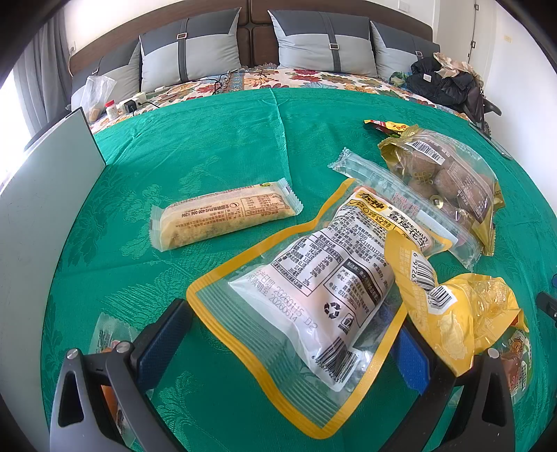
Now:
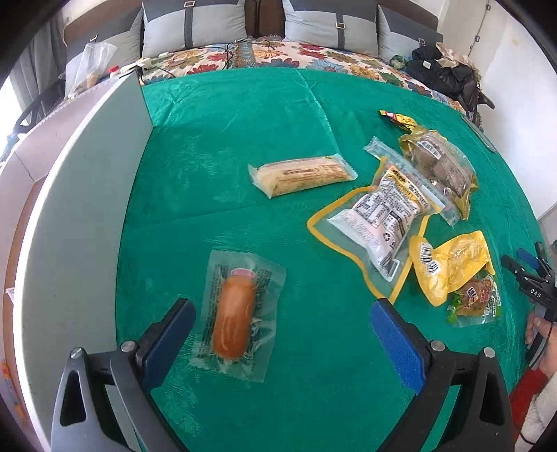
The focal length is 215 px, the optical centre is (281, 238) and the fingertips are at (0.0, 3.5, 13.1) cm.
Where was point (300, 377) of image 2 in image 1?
out of view
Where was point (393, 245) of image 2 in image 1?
[348, 325]
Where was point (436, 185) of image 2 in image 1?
[443, 208]
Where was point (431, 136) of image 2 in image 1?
[428, 134]
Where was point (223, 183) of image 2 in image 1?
[133, 230]
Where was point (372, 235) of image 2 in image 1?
[299, 309]
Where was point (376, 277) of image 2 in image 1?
[306, 386]
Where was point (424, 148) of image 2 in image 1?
[417, 151]
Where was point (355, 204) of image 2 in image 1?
[279, 255]
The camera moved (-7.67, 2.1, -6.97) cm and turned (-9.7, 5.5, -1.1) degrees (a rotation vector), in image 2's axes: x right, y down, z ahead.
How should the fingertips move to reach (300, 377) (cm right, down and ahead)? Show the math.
In image 1: out of view, so can't triangulate
Depth ≈ 13.1 cm
Right of the camera ≈ 1.4 cm
Down from the camera ≈ 10.0 cm
Offset = (right, down, depth) - fingertips = (1.4, 10.0, 13.1) - (0.0, 3.5, 13.1) = (1.4, 6.5, 0.0) cm
Between the fingers? no
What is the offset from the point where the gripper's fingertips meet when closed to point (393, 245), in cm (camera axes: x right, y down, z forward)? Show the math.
In image 1: (348, 325)
Lens distortion: too large to triangulate
Depth ≈ 16.5 cm
Right of the camera ≈ 9.6 cm
Down from the camera ≈ 0.6 cm
Offset = (right, down, depth) - fingertips = (9.6, 0.6, 16.5) - (0.0, 3.5, 13.1) = (9.6, -2.9, 3.4) cm
Between the fingers? no
